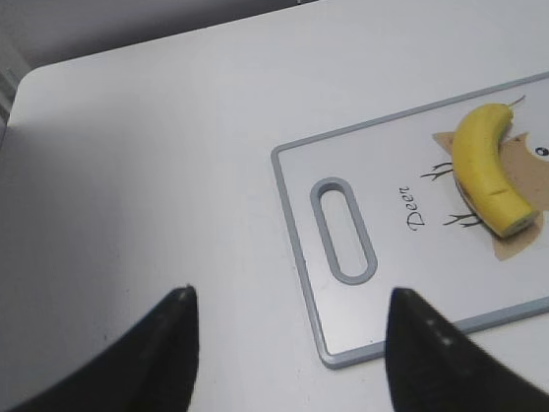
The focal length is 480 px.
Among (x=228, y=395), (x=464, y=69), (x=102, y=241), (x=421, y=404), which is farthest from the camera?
(x=464, y=69)

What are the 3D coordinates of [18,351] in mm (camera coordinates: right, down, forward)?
(-218, 123, 421)

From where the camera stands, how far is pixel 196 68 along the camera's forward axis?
0.58m

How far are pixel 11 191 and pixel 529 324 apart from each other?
0.51m

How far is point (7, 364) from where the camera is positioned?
417 mm

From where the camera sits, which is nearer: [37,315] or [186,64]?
[37,315]

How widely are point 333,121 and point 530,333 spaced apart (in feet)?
0.86

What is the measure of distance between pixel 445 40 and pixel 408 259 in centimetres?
27.9

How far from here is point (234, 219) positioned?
0.46 metres

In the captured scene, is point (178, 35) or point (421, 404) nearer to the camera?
point (421, 404)

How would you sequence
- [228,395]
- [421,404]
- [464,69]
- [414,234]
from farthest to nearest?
1. [464,69]
2. [414,234]
3. [228,395]
4. [421,404]

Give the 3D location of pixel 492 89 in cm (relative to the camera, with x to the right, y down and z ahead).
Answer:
(21.8, -11.6, 48.0)

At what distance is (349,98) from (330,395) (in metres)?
0.30

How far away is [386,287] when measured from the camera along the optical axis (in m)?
0.39

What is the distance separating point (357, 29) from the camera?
0.57 m

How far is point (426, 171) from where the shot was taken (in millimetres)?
443

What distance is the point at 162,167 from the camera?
1.656 feet

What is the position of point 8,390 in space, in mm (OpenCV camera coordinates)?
(-217, 150, 404)

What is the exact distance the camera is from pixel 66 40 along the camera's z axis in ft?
2.16

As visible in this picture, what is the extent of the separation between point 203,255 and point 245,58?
0.26 m

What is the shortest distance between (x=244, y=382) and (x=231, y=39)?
0.41m

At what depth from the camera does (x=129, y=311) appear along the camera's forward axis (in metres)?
0.42

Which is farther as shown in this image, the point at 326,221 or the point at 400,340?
the point at 326,221
